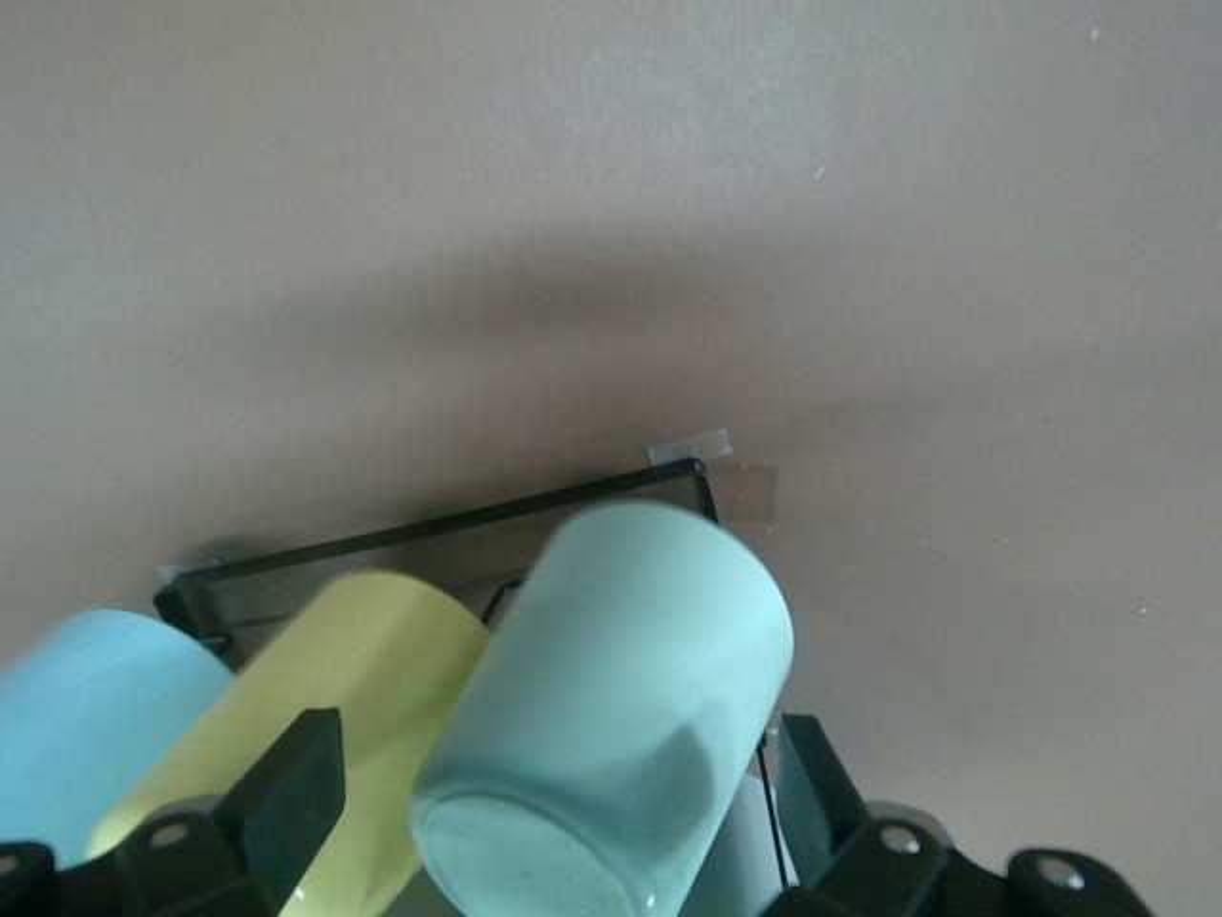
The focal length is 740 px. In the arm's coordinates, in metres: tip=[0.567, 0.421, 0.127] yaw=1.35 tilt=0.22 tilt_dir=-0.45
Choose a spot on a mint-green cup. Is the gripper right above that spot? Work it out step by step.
Mint-green cup: at (611, 726)
Where the gripper would land: (567, 730)
Error right in the picture ≈ 0.011 m
Error up in the picture ≈ 0.011 m
Picture right, in the arm's axes = (cos(yaw), sin(yaw)) = (cos(1.35), sin(1.35)) = (0.219, 0.976)
Picture up, in the arm's axes = (-sin(yaw), cos(yaw)) = (-0.976, 0.219)
Move = error right × picture right + error up × picture up = 0.011 × (0.219, 0.976) + 0.011 × (-0.976, 0.219) = (-0.008, 0.013) m
Target = tip + move = (0.567, 0.421) + (-0.008, 0.013) = (0.559, 0.434) m
Distance to move = √((-0.008)² + 0.013²) = 0.015 m
Lined up (within 0.02 m)? 0.015 < 0.02, so yes
